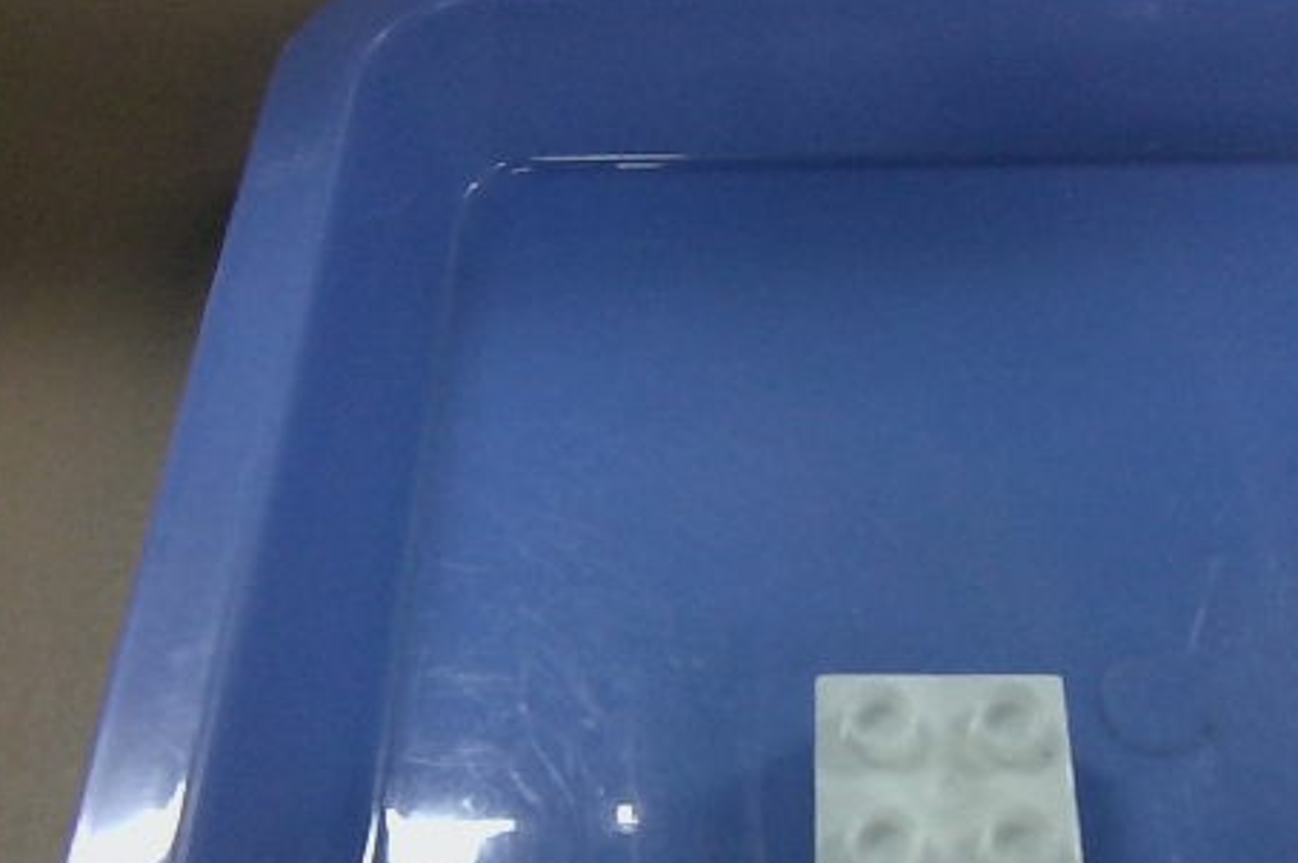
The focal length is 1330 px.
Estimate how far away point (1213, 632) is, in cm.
19.7
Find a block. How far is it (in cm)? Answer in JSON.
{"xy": [947, 792], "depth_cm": 16.2}
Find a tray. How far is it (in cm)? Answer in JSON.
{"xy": [1219, 335], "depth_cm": 22.7}
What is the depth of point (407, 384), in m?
0.215
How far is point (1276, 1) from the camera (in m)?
0.230
